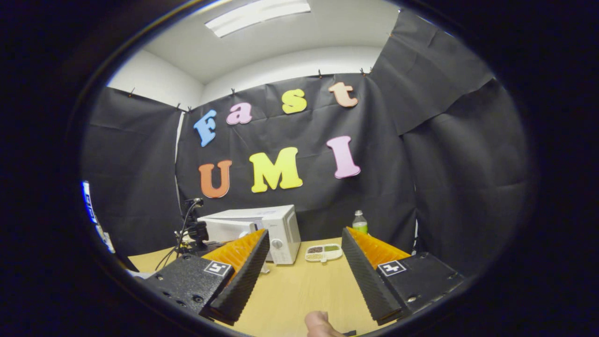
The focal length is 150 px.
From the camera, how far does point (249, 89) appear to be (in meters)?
1.090

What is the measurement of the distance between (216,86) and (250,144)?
141.4cm

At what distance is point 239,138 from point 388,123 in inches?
43.39

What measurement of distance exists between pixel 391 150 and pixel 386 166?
5.06 inches

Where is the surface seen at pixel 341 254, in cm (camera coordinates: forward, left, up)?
(52.9, -17.2, -40.0)

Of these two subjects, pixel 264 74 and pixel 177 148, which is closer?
pixel 177 148

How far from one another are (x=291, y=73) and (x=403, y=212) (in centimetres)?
174.6

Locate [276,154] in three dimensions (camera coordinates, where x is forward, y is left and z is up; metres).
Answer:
(1.004, 0.168, 0.134)

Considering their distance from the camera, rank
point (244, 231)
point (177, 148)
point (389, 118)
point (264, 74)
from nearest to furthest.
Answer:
point (244, 231)
point (389, 118)
point (177, 148)
point (264, 74)

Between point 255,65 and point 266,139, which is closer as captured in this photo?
point 266,139

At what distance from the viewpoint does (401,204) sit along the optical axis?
0.775 meters

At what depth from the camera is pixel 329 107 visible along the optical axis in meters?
0.988

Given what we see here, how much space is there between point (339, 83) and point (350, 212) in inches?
44.17

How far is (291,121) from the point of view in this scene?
1017mm

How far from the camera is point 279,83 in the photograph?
1079mm

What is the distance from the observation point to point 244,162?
1016 mm

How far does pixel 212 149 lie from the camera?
3.377 feet

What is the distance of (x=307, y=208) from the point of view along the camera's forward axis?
909 millimetres

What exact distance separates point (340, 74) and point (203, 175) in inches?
59.01

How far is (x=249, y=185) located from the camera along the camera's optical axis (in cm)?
98.0

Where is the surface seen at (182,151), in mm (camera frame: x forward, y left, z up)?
(997, 1054, 202)

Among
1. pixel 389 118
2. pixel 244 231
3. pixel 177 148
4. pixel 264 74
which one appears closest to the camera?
pixel 244 231

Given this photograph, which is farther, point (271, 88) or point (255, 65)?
point (255, 65)
